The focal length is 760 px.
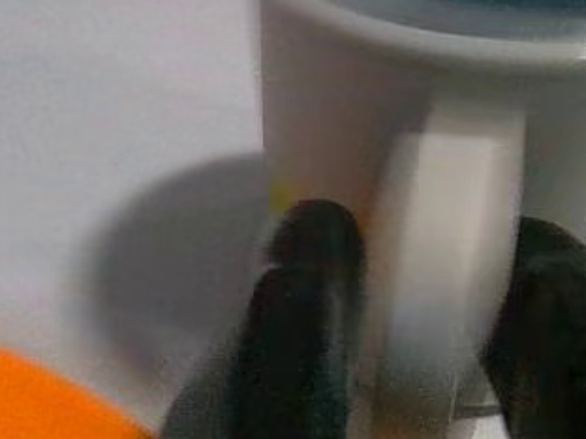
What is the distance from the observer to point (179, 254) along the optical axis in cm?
17.6

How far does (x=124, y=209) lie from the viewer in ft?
0.617

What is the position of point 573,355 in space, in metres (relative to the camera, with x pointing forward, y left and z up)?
(0.068, -0.026, -0.012)

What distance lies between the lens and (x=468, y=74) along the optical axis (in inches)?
3.46

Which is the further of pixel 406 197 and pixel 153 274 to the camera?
pixel 153 274

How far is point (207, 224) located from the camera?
7.23 inches

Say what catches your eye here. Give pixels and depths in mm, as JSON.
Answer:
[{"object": "mug", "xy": [500, 57], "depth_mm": 86}]

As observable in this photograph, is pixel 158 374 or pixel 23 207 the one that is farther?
pixel 23 207

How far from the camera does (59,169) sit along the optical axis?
0.200 metres

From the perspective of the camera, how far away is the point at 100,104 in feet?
0.736

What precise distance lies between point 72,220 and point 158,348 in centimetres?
4.6

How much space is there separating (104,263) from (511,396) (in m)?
0.114

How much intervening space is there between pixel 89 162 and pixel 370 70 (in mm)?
127

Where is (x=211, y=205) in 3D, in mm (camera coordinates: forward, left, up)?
(189, 19, 3)

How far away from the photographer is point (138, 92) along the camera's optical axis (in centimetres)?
22.8

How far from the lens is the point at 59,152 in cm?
20.6

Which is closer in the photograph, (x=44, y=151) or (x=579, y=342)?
(x=579, y=342)
